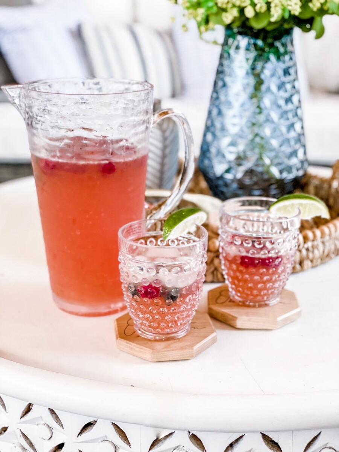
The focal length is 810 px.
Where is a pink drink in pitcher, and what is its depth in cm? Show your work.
Location: (88, 217)
Opposite edges: (80, 312), (92, 140)
Span in pixels = √((92 − 80)² + (312 − 140)²) = 172 px
True span ≈ 18.1 cm
Distance = focal length × true span / span in pixels = 810 × 18.1 / 172 = 85.2 cm
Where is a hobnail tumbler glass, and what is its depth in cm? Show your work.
Location: (161, 277)
Opposite edges: (156, 219), (167, 339)
Span in pixels = √((167 − 156)² + (339 − 219)²) = 121 px
True span ≈ 12.0 cm
Distance = focal length × true span / span in pixels = 810 × 12.0 / 121 = 80.3 cm
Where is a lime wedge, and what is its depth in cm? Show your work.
Location: (301, 203)
Opposite edges: (271, 205), (328, 209)
Span in pixels = √((328 − 271)² + (209 − 205)²) = 57 px
True span ≈ 6.4 cm
Distance = focal length × true span / span in pixels = 810 × 6.4 / 57 = 90.9 cm
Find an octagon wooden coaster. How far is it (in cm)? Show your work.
Location: (165, 347)
Opposite edges: (117, 342), (215, 339)
Span in pixels = √((215 − 117)² + (342 − 339)²) = 98 px
True span ≈ 9.9 cm
Distance = focal length × true span / span in pixels = 810 × 9.9 / 98 = 81.8 cm
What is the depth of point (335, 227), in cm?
101.9
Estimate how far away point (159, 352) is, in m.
0.793
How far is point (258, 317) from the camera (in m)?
0.859
